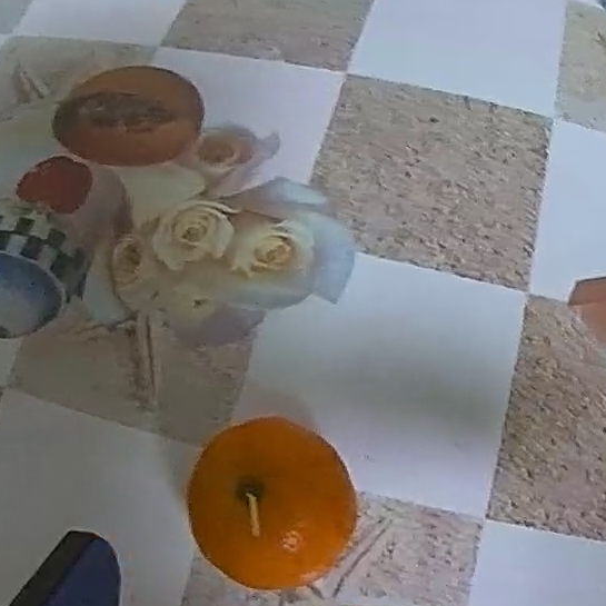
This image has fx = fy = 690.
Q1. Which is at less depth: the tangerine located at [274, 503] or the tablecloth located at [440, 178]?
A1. The tangerine

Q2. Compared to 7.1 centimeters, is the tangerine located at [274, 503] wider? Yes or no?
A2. No

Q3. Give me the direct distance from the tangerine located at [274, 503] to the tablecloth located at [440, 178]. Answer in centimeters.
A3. Approx. 10.6 centimeters

